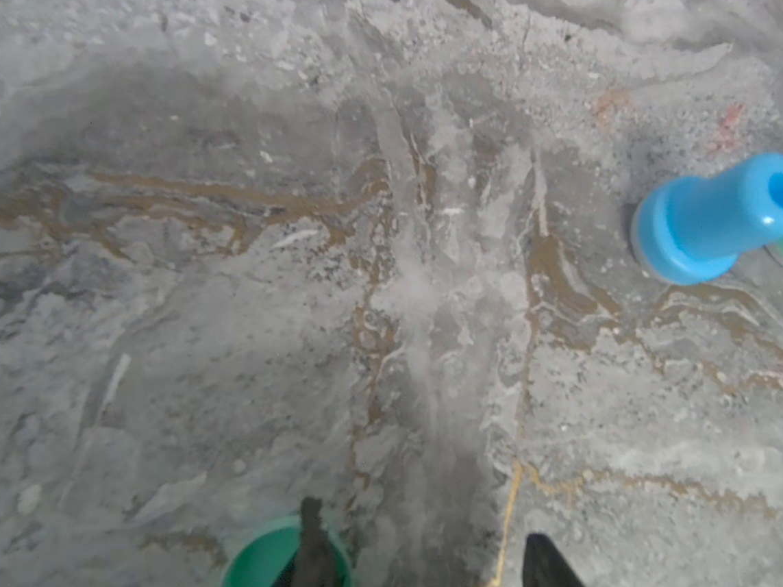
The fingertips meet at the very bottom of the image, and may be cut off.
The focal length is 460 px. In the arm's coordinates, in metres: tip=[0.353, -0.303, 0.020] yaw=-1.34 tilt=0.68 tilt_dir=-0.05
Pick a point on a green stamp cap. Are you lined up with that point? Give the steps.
Green stamp cap: pixel (251, 582)
Spot straight below the gripper: (422, 549)
Offset right in the image ≈ -0.036 m
Offset up in the image ≈ -0.003 m
Image right, in the arm's axes = (cos(yaw), sin(yaw)) = (cos(-1.34), sin(-1.34)) = (0.229, -0.973)
Image up, in the arm's axes = (-sin(yaw), cos(yaw)) = (0.973, 0.229)
Move = offset right × image right + offset up × image up = -0.036 × (0.229, -0.973) + (-0.003) × (0.973, 0.229) = (-0.011, 0.034) m
Goal = tip + move = (0.353, -0.303) + (-0.011, 0.034) = (0.342, -0.269) m
Length of the move = √((-0.011)² + 0.034²) = 0.036 m
Lined up (within 0.02 m)? 0.036 ≥ 0.02, so no
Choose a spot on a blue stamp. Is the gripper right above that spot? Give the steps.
Blue stamp: pixel (706, 228)
Spot straight below the gripper: (422, 549)
Offset right in the image ≈ 0.062 m
Offset up in the image ≈ 0.067 m
Image right, in the arm's axes = (cos(yaw), sin(yaw)) = (cos(-1.34), sin(-1.34)) = (0.229, -0.973)
Image up, in the arm's axes = (-sin(yaw), cos(yaw)) = (0.973, 0.229)
Move = offset right × image right + offset up × image up = 0.062 × (0.229, -0.973) + 0.067 × (0.973, 0.229) = (0.079, -0.045) m
Goal = tip + move = (0.353, -0.303) + (0.079, -0.045) = (0.432, -0.348) m
Length of the move = √(0.079² + (-0.045)²) = 0.091 m
Lined up (within 0.02 m)? 0.091 ≥ 0.02, so no
